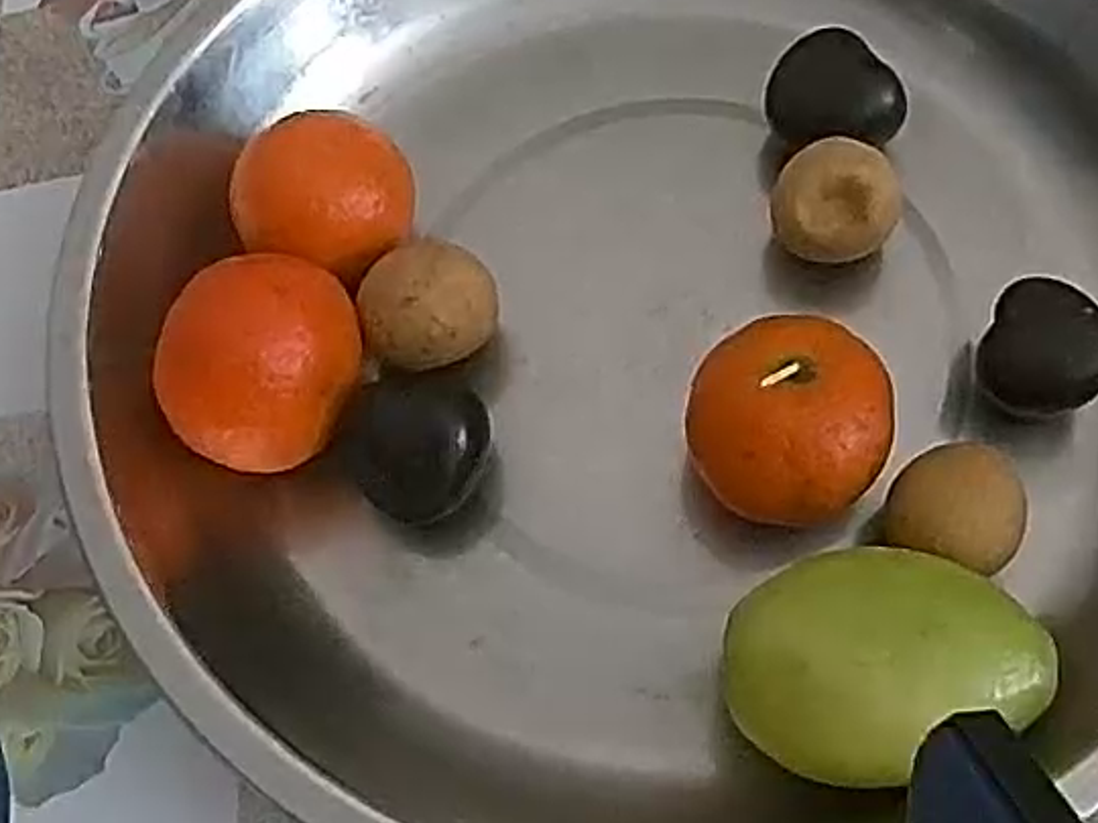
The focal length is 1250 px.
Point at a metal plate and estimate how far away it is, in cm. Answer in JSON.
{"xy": [562, 13], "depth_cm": 28.2}
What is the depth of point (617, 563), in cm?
22.6
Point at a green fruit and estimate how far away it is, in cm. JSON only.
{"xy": [857, 655], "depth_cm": 18.1}
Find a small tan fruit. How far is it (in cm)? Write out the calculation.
Location: (834, 206)
Endpoints: (836, 139), (836, 263)
Size in pixels = 263 - 139 = 124 px
Physical size ≈ 2.4 cm
Depth = focal length × physical size / size in pixels = 1250 × 2.4 / 124 = 24.2 cm
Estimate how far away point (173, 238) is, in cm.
25.0
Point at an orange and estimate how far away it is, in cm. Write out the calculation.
Location: (787, 415)
Endpoints: (788, 315), (788, 525)
Size in pixels = 525 - 315 = 210 px
Physical size ≈ 3.6 cm
Depth = focal length × physical size / size in pixels = 1250 × 3.6 / 210 = 21.4 cm
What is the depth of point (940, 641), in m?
0.179
